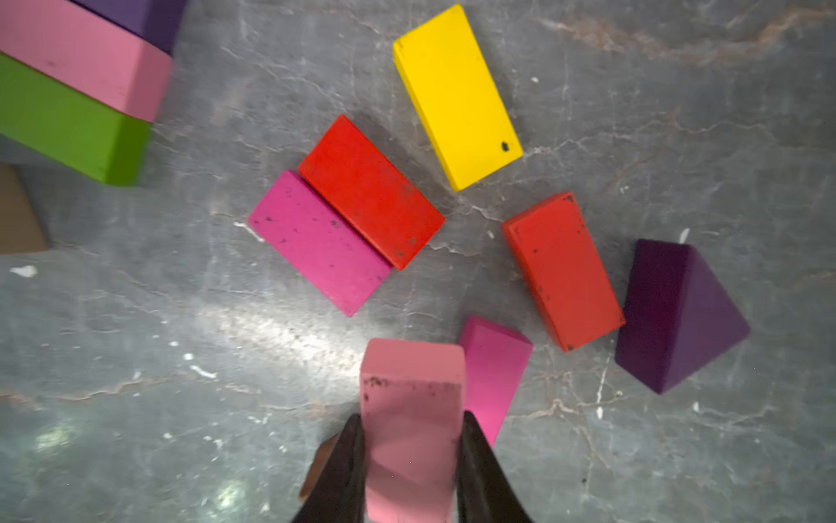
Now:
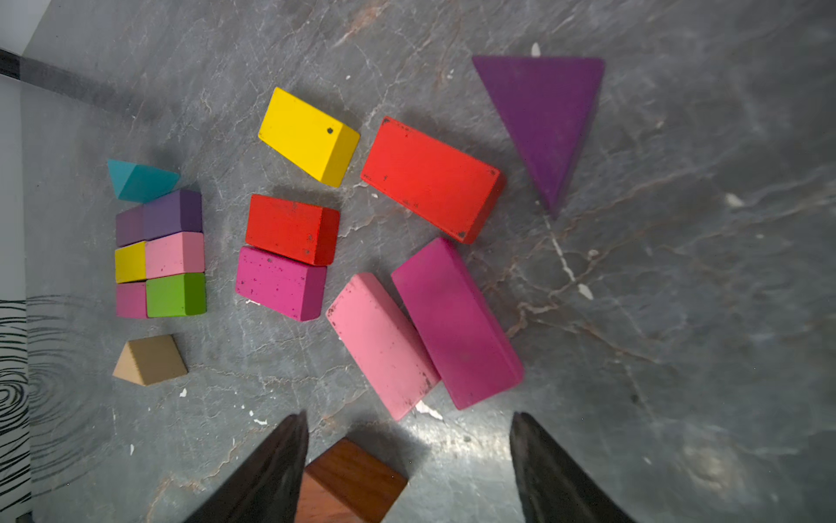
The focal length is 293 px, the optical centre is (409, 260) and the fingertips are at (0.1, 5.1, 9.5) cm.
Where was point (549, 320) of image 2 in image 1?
[567, 418]
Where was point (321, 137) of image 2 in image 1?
[490, 143]
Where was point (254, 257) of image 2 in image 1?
[309, 202]
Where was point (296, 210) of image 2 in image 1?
[409, 196]
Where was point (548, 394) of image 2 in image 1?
[537, 460]
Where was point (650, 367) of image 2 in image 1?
[602, 468]
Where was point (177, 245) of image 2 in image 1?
[125, 57]
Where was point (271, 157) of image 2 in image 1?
[374, 66]
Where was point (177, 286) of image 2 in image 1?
[101, 128]
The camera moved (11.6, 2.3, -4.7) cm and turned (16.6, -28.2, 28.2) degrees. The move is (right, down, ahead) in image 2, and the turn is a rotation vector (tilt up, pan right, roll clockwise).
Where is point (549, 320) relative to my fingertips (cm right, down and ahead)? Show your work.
Match in image 1: (567, 418)
Lens distortion: small
Corrected for the turn = (567, 418) rotated by (-16.6, 28.2, -28.2) degrees = (1171, 479)
Shift in x = 1171 - 549 = 622 px
Pixels from centre = 1171 - 409 = 762 px
Depth = (focal length * move right - pixels from centre * move ahead) / shift = (293 * 11.6 - 762 * (-4.7)) / 622 = (3398.8 - (-3581.4)) / 622 = 6980.2 / 622 = 11.2 cm
Right of the camera ≈ 5.4 cm
Down from the camera ≈ 2.1 cm
From the fingertips = (right, down, depth) - fingertips = (5.4, 2.1, 11.2) - (0.1, 5.1, 9.5) = (5.3, -3.0, 1.7) cm
If I closed now, would that point be between the fingertips? no
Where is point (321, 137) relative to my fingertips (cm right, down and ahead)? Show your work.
Match in image 1: (490, 143)
Lens distortion: small
Corrected for the turn = (490, 143) rotated by (-16.6, 28.2, -28.2) degrees = (598, 151)
Shift in x = 598 - 321 = 277 px
Pixels from centre = 598 - 409 = 189 px
Depth = (focal length * move right - pixels from centre * move ahead) / shift = (293 * 11.6 - 189 * (-4.7)) / 277 = (3398.8 - (-888.3)) / 277 = 4287.1 / 277 = 15.5 cm
Right of the camera ≈ -4.6 cm
Down from the camera ≈ -6.0 cm
From the fingertips = (right, down, depth) - fingertips = (-4.6, -6.0, 15.5) - (0.1, 5.1, 9.5) = (-4.7, -11.1, 6.0) cm
If I closed now, would that point be between the fingertips? no
